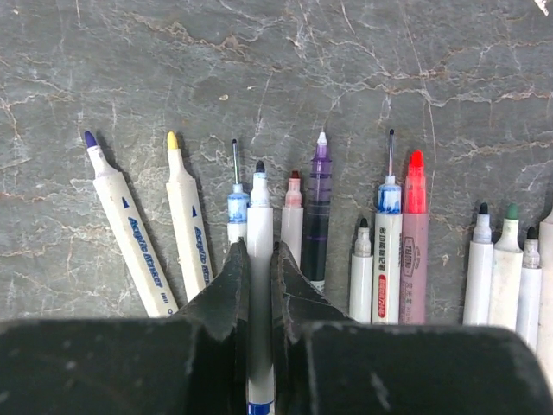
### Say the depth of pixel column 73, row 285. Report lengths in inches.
Approximately 6.6 in.

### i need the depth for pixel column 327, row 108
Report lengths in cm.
Approximately 16.0 cm.

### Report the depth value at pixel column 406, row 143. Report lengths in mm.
Approximately 162 mm.

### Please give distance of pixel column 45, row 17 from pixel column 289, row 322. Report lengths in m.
Approximately 0.165 m.

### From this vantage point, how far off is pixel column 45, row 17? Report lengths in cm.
Approximately 15.4 cm.

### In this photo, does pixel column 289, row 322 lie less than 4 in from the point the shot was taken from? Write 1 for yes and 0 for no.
1

